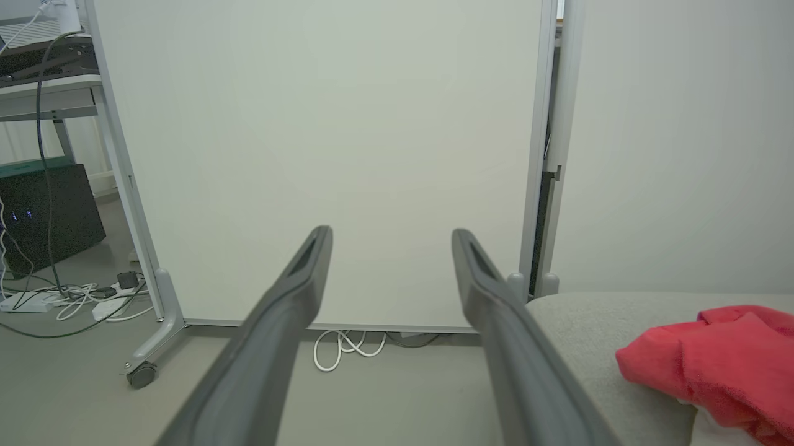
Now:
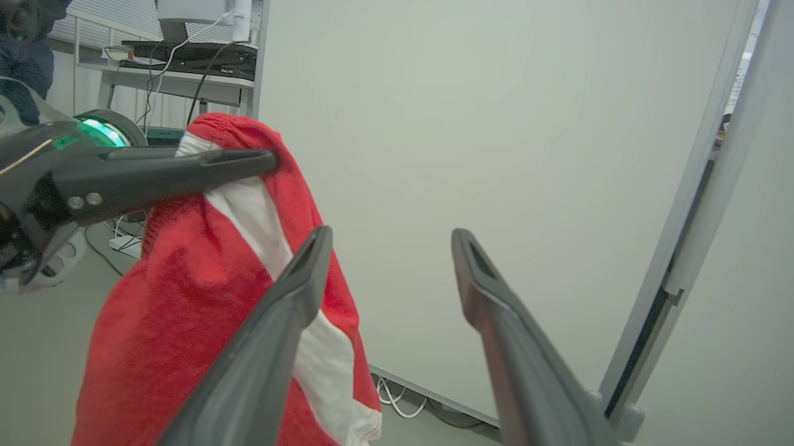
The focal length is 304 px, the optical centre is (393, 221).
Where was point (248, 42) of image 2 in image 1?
[81, 32]
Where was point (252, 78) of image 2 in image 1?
[96, 71]
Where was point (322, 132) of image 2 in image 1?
[195, 108]
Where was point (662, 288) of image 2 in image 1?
[544, 172]
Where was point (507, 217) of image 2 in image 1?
[404, 145]
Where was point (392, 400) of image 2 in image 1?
[355, 347]
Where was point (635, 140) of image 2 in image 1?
[491, 43]
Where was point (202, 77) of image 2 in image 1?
[37, 85]
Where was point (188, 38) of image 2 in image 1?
[6, 44]
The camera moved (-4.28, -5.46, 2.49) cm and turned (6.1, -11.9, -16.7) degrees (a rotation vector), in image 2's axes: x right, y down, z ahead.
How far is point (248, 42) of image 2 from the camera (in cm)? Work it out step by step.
Same point in image 1: (81, 32)
Lens distortion: too large to triangulate
Estimated depth ≈ 104.9 cm
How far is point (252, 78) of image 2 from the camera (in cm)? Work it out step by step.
Same point in image 1: (96, 71)
Lens distortion: too large to triangulate
Estimated depth ≈ 98.4 cm
